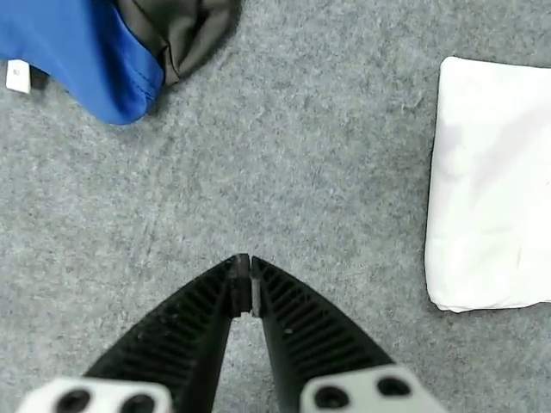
### Guess how far the white shirt located at x=491, y=181 is from the lens. Reply in plain English.
The camera is 24.3 centimetres from the white shirt located at x=491, y=181.

### depth of the blue shirt located at x=77, y=52 relative to point x=360, y=371, how much more
Reply in plain English.
Something like 12.1 centimetres.

### How far off is the dark shirt located at x=185, y=30 from whoever took this picture? Reply in plain English.
About 21.8 centimetres.

### Range to point x=535, y=252? Reply in plain English.
Roughly 25.0 centimetres.

